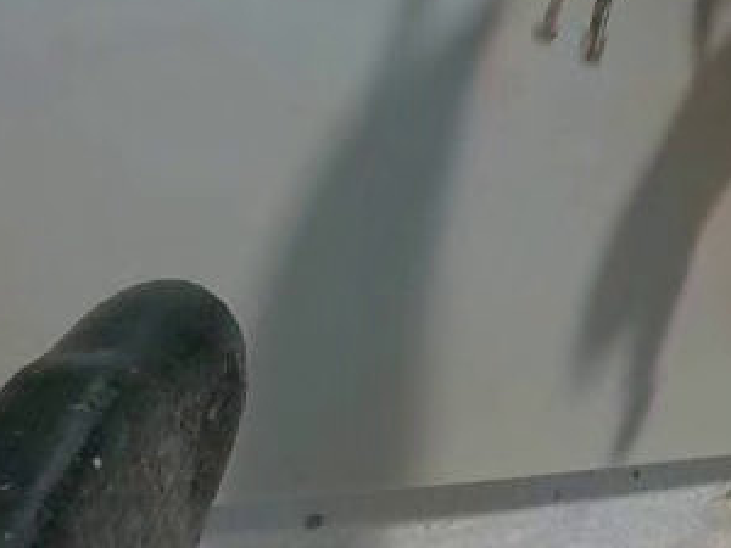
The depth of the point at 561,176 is 0.203 m.
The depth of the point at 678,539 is 0.260 m.
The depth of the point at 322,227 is 0.193 m.
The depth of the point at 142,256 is 0.185 m.
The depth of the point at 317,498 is 0.219 m.
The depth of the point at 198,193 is 0.184 m.
